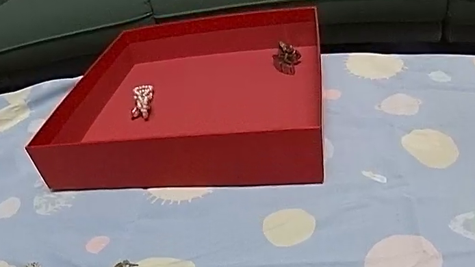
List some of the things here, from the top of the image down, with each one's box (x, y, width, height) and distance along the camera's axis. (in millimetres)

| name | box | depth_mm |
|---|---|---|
| red box | [26, 7, 298, 183] | 404 |
| silver brooch | [131, 85, 22, 35] | 429 |

